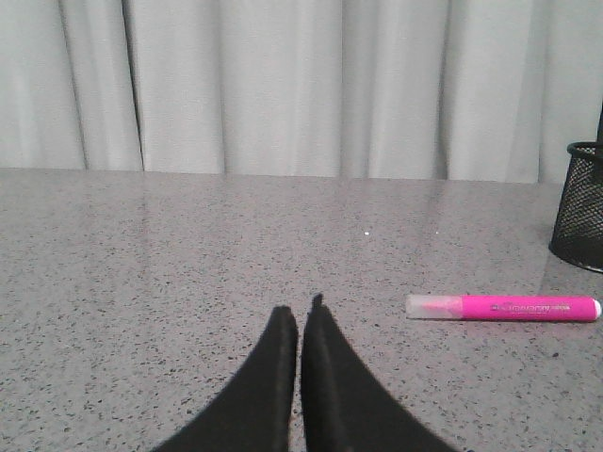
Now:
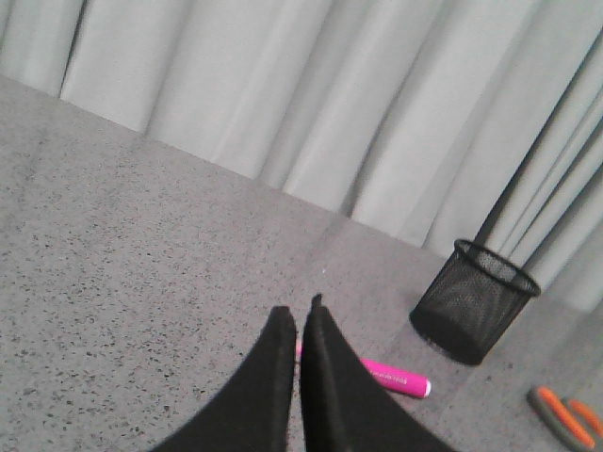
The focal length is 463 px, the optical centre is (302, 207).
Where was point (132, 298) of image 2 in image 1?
[256, 304]
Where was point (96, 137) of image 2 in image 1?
[184, 188]
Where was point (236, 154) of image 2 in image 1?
[312, 160]
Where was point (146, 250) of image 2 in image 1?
[256, 262]
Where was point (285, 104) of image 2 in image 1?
[339, 94]
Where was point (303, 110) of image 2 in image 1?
[359, 93]
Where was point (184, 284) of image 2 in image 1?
[300, 280]
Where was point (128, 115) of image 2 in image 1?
[205, 162]
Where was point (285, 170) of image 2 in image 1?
[364, 158]
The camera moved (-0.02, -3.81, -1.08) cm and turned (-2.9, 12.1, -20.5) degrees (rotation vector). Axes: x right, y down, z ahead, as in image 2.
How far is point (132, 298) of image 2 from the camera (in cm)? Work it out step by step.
Same point in image 1: (256, 304)
Lens distortion: small
With the camera's turn undone = (256, 304) rotated by (2.9, -12.1, 20.5) degrees = (128, 244)
Shift in y = 244 - 298 = -54 px
Pixels from centre = 244 - 207 = 37 px
Depth = (focal length · move down - pixels from centre · move ahead) / shift = (463 · (-3.81) - 37 · (-1.08)) / (-54) = (-1764.03 - (-39.96)) / (-54) = -1724.07 / (-54) = 31.9 cm
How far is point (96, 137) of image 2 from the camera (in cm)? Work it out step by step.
Same point in image 1: (184, 188)
Lens distortion: small
With the camera's turn undone = (184, 188) rotated by (2.9, -12.1, 20.5) degrees = (94, 101)
Shift in y = 101 - 137 = -36 px
Pixels from centre = 101 - 207 = -106 px
Depth = (focal length · move down - pixels from centre · move ahead) / shift = (463 · (-3.81) - (-106) · (-1.08)) / (-36) = (-1764.03 - 114.48) / (-36) = -1878.51 / (-36) = 52.2 cm
